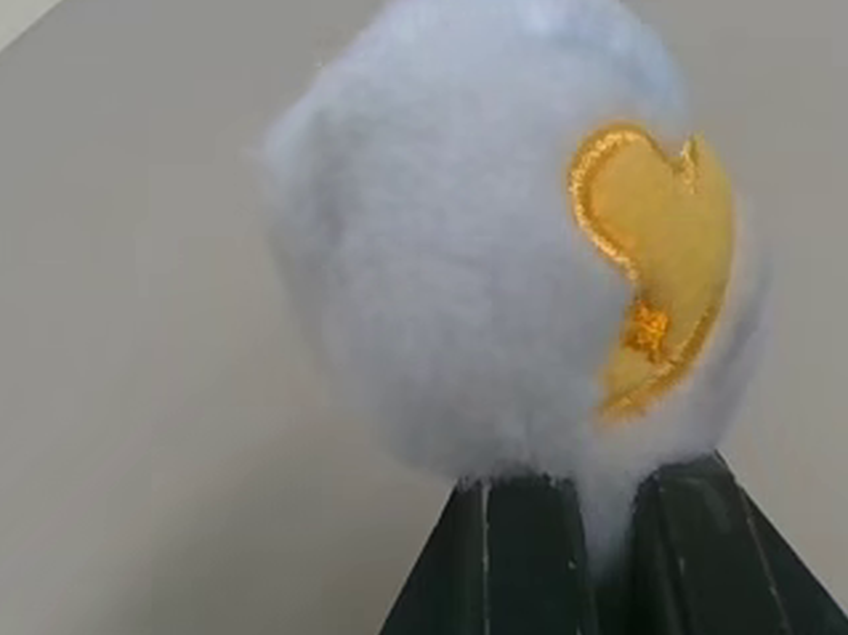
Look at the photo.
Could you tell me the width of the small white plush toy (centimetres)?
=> 4.6 cm.
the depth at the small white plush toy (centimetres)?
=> 7.9 cm.
